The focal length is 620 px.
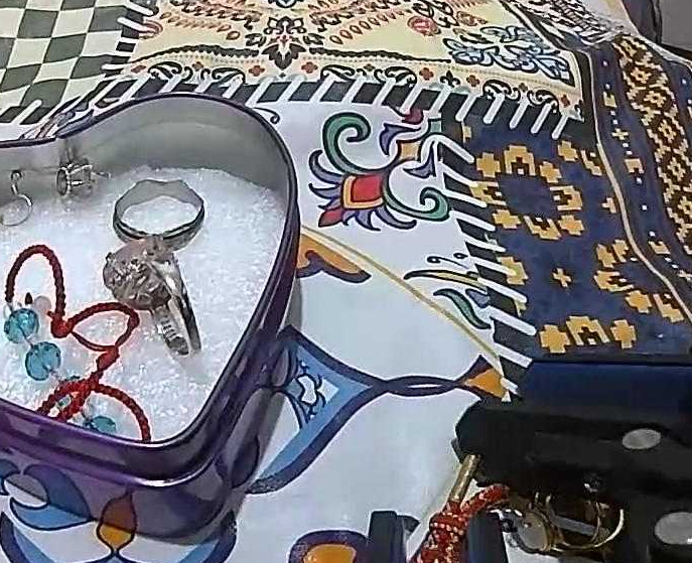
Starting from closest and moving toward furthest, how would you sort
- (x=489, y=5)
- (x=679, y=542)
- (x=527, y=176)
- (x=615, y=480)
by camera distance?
(x=679, y=542) < (x=615, y=480) < (x=527, y=176) < (x=489, y=5)

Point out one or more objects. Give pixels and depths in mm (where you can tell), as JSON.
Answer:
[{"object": "red-and-gold braided bracelet", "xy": [437, 554]}, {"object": "purple heart-shaped tin", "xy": [246, 469], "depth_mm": 119}]

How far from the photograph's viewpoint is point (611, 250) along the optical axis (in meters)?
0.192

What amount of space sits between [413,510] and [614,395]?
0.048 metres

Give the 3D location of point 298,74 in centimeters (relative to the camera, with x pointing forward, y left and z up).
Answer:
(19.3, 1.7, 6.7)

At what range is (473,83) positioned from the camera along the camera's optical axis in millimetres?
205

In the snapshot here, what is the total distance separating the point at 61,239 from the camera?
12.7 centimetres

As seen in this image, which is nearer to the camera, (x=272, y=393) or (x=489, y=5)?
(x=272, y=393)

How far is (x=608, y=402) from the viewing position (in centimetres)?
11.9

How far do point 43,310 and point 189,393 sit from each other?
0.128 ft

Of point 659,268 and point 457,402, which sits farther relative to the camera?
point 659,268

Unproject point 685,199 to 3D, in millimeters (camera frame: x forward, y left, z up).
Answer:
(215, -130, 36)

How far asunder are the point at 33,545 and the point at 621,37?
0.955 ft

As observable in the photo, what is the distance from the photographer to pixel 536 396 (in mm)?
132

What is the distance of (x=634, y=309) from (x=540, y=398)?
6.2 centimetres

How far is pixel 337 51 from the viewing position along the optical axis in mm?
201

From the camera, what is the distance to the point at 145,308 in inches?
4.54

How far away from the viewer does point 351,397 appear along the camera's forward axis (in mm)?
135
